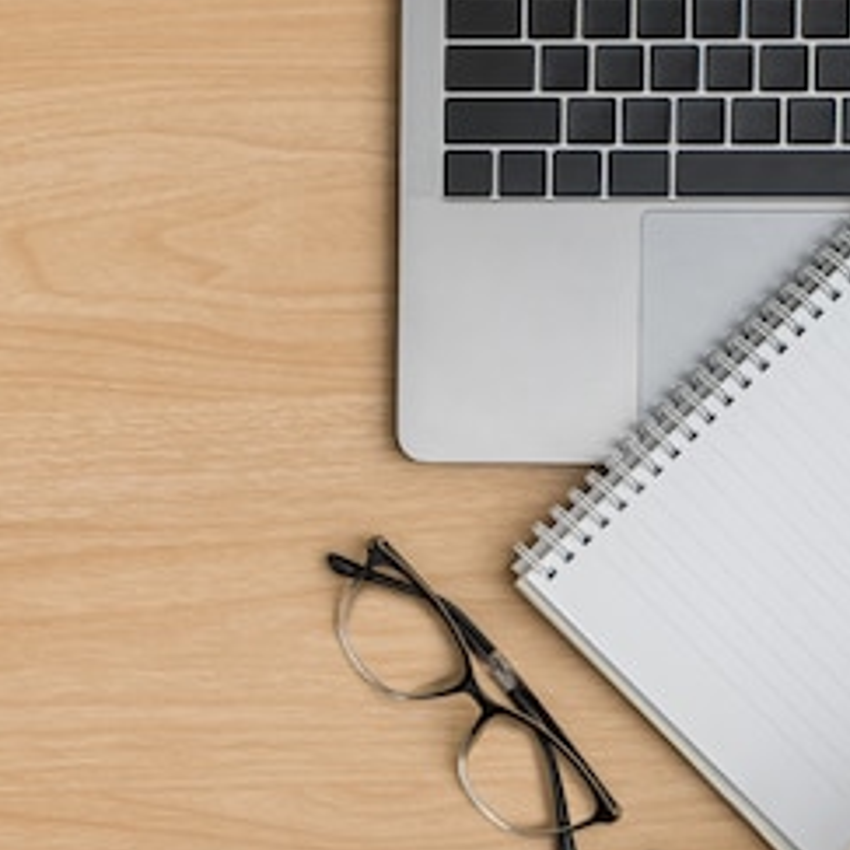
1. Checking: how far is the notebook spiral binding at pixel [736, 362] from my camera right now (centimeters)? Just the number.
98.6
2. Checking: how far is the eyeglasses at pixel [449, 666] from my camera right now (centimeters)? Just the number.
100.5
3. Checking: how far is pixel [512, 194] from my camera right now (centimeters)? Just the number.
99.2
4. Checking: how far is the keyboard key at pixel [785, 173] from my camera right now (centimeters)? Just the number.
98.7
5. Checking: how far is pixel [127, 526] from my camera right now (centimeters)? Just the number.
101.3
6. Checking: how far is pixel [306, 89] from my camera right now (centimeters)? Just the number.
101.1
